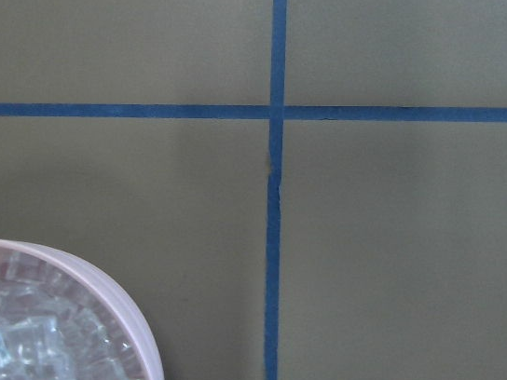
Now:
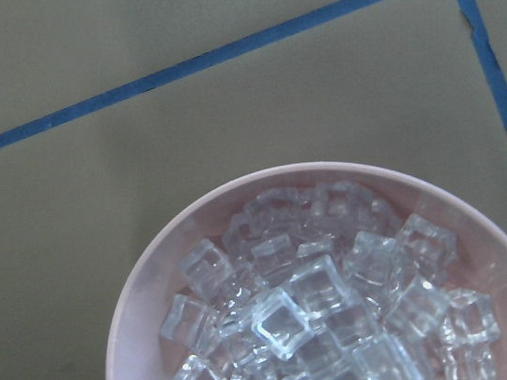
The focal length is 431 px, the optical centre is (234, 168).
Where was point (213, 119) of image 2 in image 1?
[46, 161]
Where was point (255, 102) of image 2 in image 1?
[84, 161]
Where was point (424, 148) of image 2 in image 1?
[199, 252]
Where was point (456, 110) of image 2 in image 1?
[234, 231]
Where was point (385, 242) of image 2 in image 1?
[98, 324]
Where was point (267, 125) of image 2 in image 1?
[87, 184]
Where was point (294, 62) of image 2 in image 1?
[127, 141]
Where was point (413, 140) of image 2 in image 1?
[193, 242]
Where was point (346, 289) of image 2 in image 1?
[54, 349]
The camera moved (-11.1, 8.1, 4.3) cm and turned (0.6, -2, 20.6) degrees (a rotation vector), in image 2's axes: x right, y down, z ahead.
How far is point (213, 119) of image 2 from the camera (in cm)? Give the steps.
Match in image 1: (46, 161)
Lens distortion: small
Corrected for the turn = (46, 161) rotated by (-0.6, 2, -20.6) degrees = (73, 229)
Parallax in x = 73 − 213 = -140 px
Pixels from centre = 73 − 234 = -161 px
Depth = (focal length × move right − pixels from centre × move ahead) / parallax = (431 × (-11.1) − (-161) × 4.3) / (-140) = (-4784.1 − (-692.3)) / (-140) = -4091.8 / (-140) = 29.2 cm
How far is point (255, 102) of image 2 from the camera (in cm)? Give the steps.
Match in image 1: (84, 161)
Lens distortion: small
Corrected for the turn = (84, 161) rotated by (-0.6, 2, -20.6) degrees = (108, 215)
Parallax in x = 108 − 255 = -147 px
Pixels from centre = 108 − 234 = -126 px
Depth = (focal length × move right − pixels from centre × move ahead) / parallax = (431 × (-11.1) − (-126) × 4.3) / (-147) = (-4784.1 − (-541.8)) / (-147) = -4242.3 / (-147) = 28.9 cm
